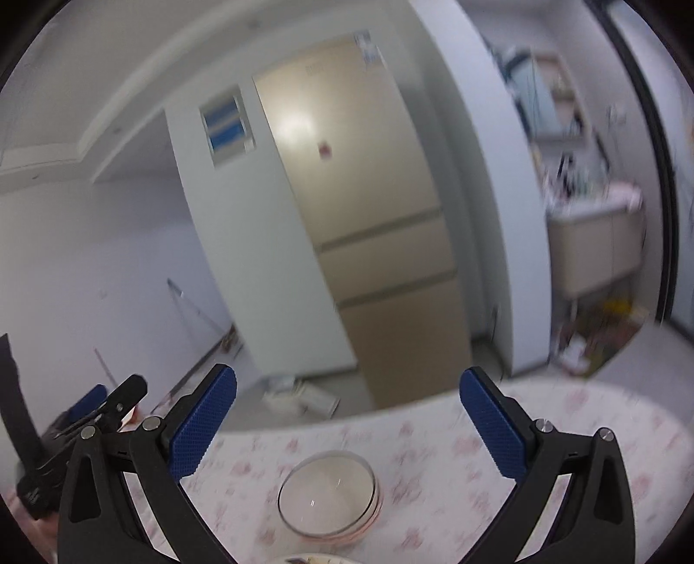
Q1. Say the depth of the spot at (286,337). Answer in metres.
A1. About 1.82 m

Q2. Depth check: which is nearer the camera, the spot at (145,328) or the spot at (281,420)?
A2. The spot at (281,420)

Q3. At what distance from the camera does the spot at (292,398) appear? Answer in metres.
A3. About 1.53 m

Q4. How far from the camera would you say the spot at (210,300) is? Answer in metres.
A4. About 3.14 m

Q5. Please compute the straight-line distance between the spot at (149,363) and the spot at (292,398). Answer in metres.
A5. About 1.72 m

Q6. Give the depth of the spot at (364,257) relative to the camera. Answer in metres.
A6. About 1.02 m

